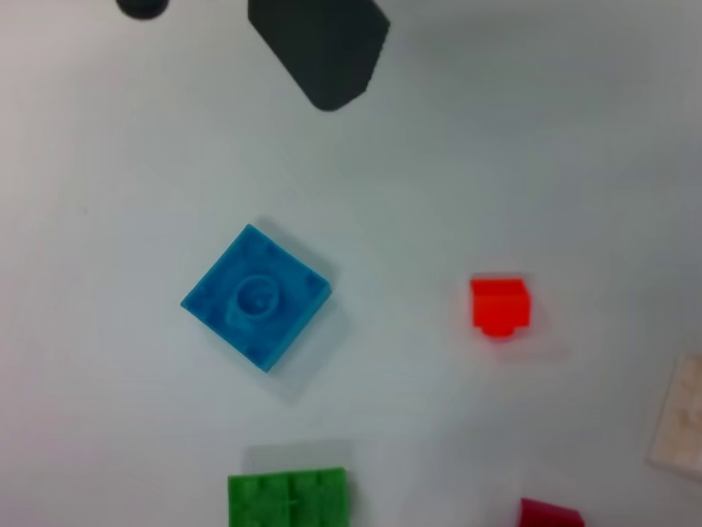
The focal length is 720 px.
what depth is the blue block at (256,297) at
About 8.3 in.
Report the depth value at the small red block at (502,304).
About 7.9 in.
Is the beige block at (687,411) nearer the camera than the point at (333,250) is? True or false?
True.
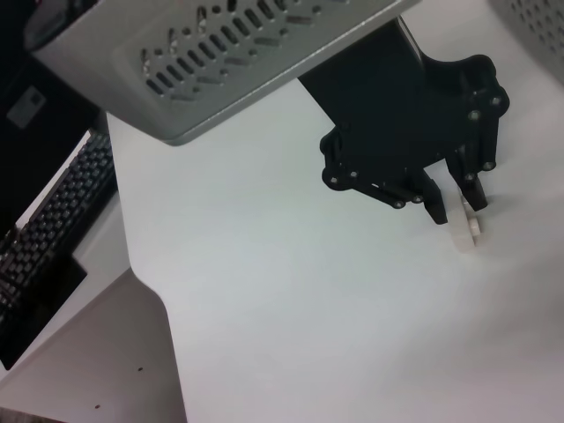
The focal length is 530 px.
what depth is the small pale block at (464,233) at
About 11.2 in.
Report the depth value at the point at (434,398).
About 10.1 in.
Is the point at (262,165) nearer the camera than the point at (348,307) is? True or false?
False.
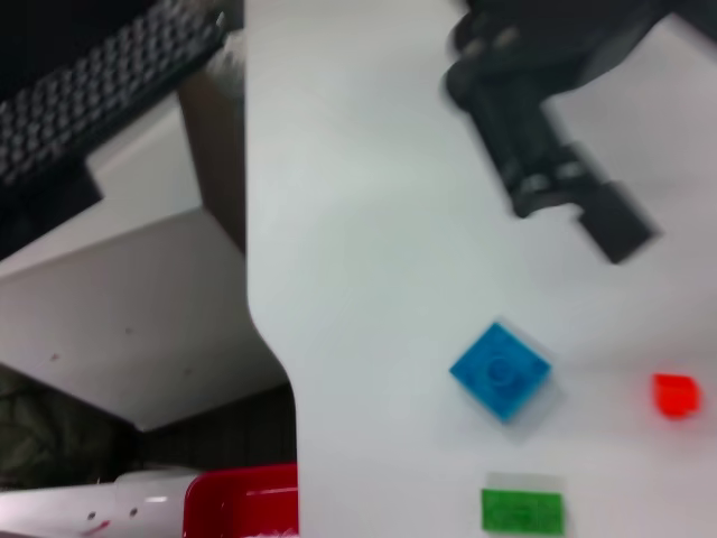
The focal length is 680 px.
what depth is the point at (402,501) at
About 11.3 in.
Report the depth value at the point at (152,248).
About 26.0 in.
Is the point at (165,131) nearer the camera than the blue block at (501,369) is? True or false?
False.
